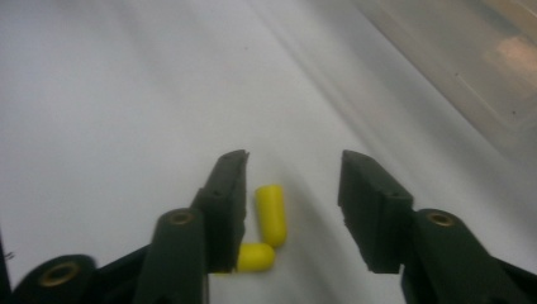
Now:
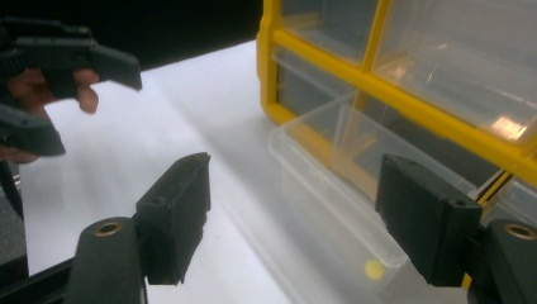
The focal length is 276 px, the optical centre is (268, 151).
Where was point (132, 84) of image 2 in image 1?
moved
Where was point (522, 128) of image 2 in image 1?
out of view
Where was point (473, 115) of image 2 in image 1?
out of view
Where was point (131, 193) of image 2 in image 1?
out of view
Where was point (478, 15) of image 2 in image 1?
out of view
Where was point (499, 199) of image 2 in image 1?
out of view
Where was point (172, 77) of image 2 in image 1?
out of view
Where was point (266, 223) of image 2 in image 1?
[323, 37]
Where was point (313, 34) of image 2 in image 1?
out of view
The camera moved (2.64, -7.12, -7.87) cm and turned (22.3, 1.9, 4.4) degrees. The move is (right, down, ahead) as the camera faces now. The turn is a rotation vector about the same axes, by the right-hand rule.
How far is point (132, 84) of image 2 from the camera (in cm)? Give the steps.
Same point in image 1: it moved, so can't triangulate
Estimated depth ≈ 21.1 cm
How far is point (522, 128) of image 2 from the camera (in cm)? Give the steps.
Same point in image 1: out of view, so can't triangulate
Estimated depth ≈ 15.9 cm
